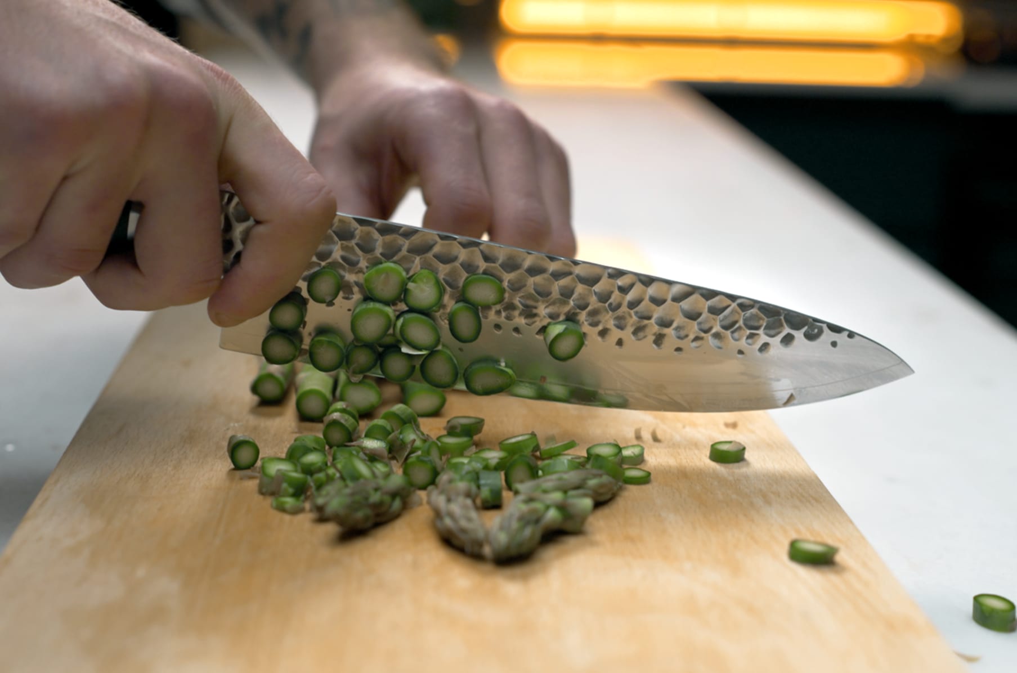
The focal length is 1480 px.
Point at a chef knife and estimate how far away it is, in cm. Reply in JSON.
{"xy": [611, 314], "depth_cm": 44.1}
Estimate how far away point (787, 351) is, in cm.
43.3
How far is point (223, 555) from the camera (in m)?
0.37
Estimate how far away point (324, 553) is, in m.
0.37
